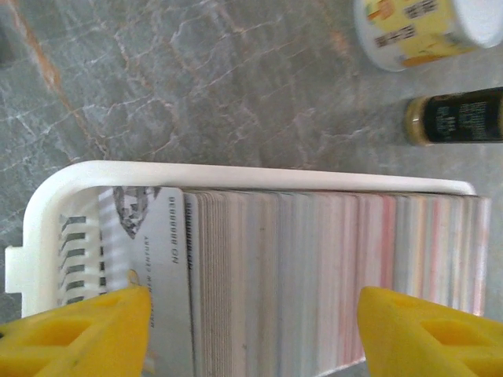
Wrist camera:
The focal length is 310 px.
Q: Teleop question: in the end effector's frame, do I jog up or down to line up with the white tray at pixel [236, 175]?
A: For pointing at the white tray at pixel [236, 175], the required vertical shift in the gripper's frame is up.
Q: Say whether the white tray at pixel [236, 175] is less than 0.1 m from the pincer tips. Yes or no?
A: yes
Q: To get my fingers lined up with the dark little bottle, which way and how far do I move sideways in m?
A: From here, 0.137 m right.
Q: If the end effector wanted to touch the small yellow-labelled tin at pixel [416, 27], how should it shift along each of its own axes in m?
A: Travel 0.096 m right, 0.078 m up and 0.134 m forward.
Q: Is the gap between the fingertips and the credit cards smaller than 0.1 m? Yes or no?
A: yes
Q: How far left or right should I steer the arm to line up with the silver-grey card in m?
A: Best guess: 0.038 m left.
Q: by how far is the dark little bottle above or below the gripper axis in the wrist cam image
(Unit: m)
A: Around 0.023 m up, I think.
